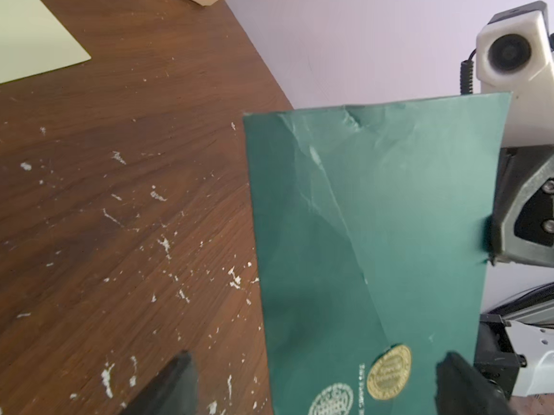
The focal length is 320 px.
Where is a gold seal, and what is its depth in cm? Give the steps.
Position in the image: (388, 376)
Opposite edges: (379, 399), (401, 344)
Size in the image = sqrt((401 - 379)^2 + (399 - 344)^2) = 59 px
True size: about 2.6 cm
Distance = focal length * true size / size in the image = 320 * 2.6 / 59 = 14.1 cm
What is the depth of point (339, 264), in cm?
10.7
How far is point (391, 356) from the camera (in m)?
0.132
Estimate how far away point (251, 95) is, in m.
0.445
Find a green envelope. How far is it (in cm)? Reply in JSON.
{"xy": [372, 181], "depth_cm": 10.6}
